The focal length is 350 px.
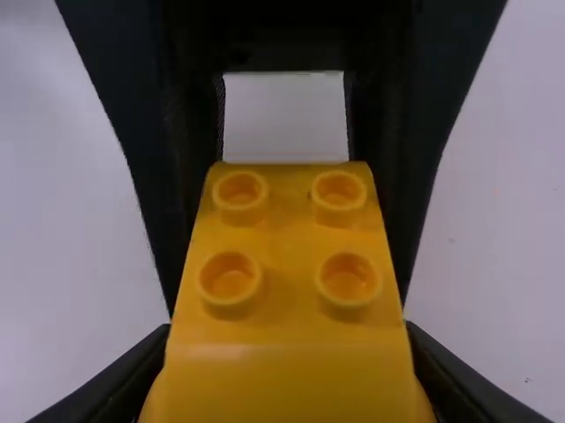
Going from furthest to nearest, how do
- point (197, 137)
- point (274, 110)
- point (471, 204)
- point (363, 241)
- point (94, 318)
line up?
point (274, 110) → point (471, 204) → point (94, 318) → point (197, 137) → point (363, 241)

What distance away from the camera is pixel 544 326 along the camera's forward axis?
0.355 ft

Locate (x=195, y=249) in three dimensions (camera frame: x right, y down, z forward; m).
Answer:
(-0.016, 0.006, 0.062)

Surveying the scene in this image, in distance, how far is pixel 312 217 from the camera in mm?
64

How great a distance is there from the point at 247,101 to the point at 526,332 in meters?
0.156

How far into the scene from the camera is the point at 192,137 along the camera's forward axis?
7.5 centimetres

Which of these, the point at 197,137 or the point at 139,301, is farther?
the point at 139,301

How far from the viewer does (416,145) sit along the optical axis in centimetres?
6.1

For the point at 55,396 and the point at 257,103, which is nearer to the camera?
the point at 55,396

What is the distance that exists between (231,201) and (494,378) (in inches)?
3.63

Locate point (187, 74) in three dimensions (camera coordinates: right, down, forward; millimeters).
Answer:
(-19, -28, 68)

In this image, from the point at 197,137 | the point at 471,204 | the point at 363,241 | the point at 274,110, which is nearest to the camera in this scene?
the point at 363,241

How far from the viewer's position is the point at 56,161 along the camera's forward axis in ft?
0.507

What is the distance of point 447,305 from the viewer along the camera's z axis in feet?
0.369

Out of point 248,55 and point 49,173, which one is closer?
point 248,55

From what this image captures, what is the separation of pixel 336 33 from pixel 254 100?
96 mm

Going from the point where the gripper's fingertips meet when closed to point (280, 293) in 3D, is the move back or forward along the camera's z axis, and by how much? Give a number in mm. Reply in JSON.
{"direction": "back", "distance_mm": 40}

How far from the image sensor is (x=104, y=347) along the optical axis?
0.339ft

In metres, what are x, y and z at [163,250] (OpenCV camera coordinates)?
(-0.022, 0.006, 0.064)

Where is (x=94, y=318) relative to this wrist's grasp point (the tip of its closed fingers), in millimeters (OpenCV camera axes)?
(-61, -2, 14)

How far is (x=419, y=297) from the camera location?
11.4 centimetres

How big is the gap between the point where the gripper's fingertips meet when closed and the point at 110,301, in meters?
0.060

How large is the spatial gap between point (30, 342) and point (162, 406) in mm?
83

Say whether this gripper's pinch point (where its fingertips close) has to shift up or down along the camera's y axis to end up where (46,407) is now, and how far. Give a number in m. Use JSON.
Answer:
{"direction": "down", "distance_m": 0.018}

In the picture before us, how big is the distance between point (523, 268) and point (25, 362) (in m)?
0.164

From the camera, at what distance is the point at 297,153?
0.520ft
